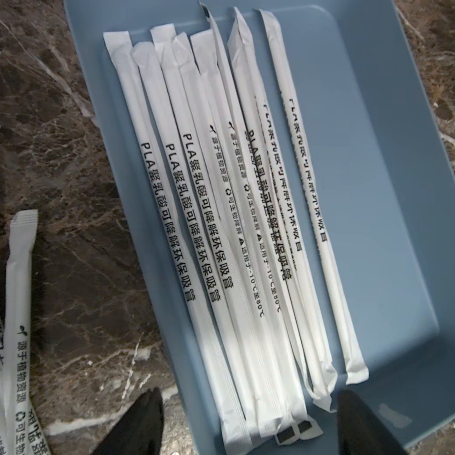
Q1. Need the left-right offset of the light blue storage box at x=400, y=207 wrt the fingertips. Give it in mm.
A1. right: 114

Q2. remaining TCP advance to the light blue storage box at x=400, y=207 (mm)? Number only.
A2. 137

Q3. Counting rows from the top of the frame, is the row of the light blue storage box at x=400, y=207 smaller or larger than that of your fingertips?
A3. smaller

